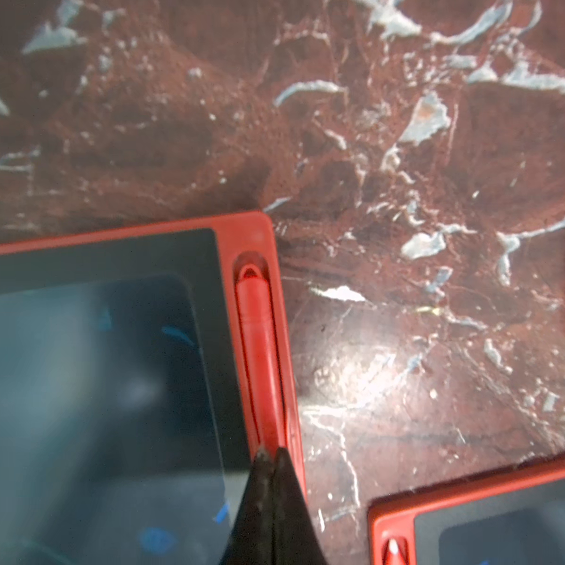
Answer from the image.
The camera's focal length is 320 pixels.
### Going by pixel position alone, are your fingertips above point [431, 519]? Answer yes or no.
Yes.

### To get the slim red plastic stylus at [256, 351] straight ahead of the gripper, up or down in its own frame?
up

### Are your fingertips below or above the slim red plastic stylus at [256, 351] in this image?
Below.

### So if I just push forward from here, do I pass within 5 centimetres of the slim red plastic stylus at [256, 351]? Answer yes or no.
Yes.

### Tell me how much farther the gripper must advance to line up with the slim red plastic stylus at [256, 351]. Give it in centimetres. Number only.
0.9

